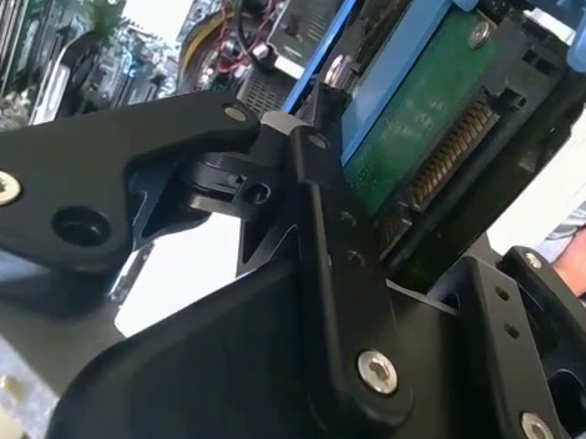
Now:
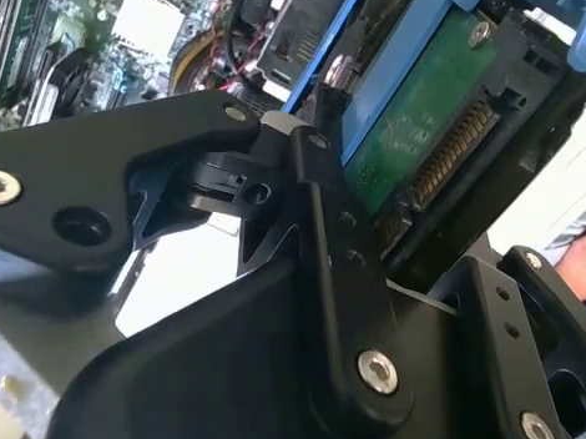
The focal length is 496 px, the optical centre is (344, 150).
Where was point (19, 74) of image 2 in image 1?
[29, 58]
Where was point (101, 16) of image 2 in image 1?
[111, 0]
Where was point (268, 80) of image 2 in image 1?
[280, 56]
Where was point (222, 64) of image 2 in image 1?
[231, 46]
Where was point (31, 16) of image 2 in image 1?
[42, 0]
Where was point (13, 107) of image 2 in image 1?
[22, 92]
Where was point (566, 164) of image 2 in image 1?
[570, 149]
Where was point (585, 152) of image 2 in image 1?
out of view
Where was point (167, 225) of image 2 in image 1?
on the gripper
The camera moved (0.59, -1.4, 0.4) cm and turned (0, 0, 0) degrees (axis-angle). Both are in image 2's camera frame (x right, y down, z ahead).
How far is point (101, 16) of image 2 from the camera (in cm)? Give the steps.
In image 1: (111, 0)
Lens distortion: small
Without the rotation = (111, 0) rotated by (0, 0, 0) degrees = (111, 0)
Disparity in y = 0 - 16 = -16 px
Pixels from centre = 0 - 150 = -150 px
Depth = (focal length × move down - pixels from centre × move ahead) / disparity = (496 × (-1.4) - (-150) × 0.4) / (-16) = (-694.4 - (-60)) / (-16) = -634.4 / (-16) = 39.6 cm
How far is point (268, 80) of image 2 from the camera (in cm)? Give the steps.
In image 1: (280, 56)
Lens distortion: small
Without the rotation = (280, 56) rotated by (0, 0, 0) degrees = (280, 56)
Disparity in y = 56 - 80 = -24 px
Pixels from centre = 56 - 150 = -94 px
Depth = (focal length × move down - pixels from centre × move ahead) / disparity = (496 × (-1.4) - (-94) × 0.4) / (-24) = (-694.4 - (-37.6)) / (-24) = -656.8 / (-24) = 27.4 cm
